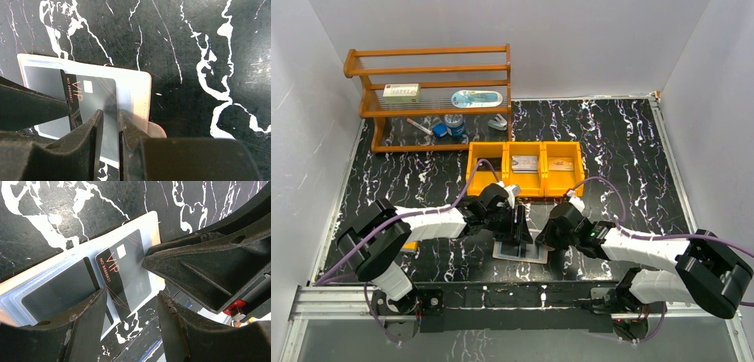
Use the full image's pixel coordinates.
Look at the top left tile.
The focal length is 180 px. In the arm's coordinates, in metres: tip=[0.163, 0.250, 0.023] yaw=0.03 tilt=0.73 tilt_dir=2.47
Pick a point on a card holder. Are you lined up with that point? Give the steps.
Card holder: pixel (137, 95)
Spot straight below the gripper: (113, 110)
Error right in the picture ~ 0.022 m
Error up in the picture ~ 0.019 m
Picture right, in the arm's axes = (cos(yaw), sin(yaw)) = (cos(0.03), sin(0.03)) = (1.000, 0.030)
Picture up, in the arm's axes = (-sin(yaw), cos(yaw)) = (-0.030, 1.000)
Move = error right * picture right + error up * picture up = 0.022 * (1.000, 0.030) + 0.019 * (-0.030, 1.000) = (0.021, 0.020) m
Goal = tip + move = (0.163, 0.250) + (0.021, 0.020) = (0.184, 0.270) m
Distance to move = sqrt(0.021**2 + 0.020**2) = 0.029 m
Lined up (within 0.02 m)? 0.029 >= 0.02, so no
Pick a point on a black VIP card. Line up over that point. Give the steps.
Black VIP card: pixel (86, 96)
Spot straight below the gripper: (113, 110)
Error right in the picture ~ -0.029 m
Error up in the picture ~ 0.006 m
Picture right, in the arm's axes = (cos(yaw), sin(yaw)) = (cos(0.03), sin(0.03)) = (1.000, 0.030)
Picture up, in the arm's axes = (-sin(yaw), cos(yaw)) = (-0.030, 1.000)
Move = error right * picture right + error up * picture up = -0.029 * (1.000, 0.030) + 0.006 * (-0.030, 1.000) = (-0.029, 0.005) m
Goal = tip + move = (0.163, 0.250) + (-0.029, 0.005) = (0.134, 0.255) m
Distance to move = sqrt((-0.029)**2 + 0.005**2) = 0.029 m
Already lined up (within 0.02 m)? 0.029 >= 0.02, so no
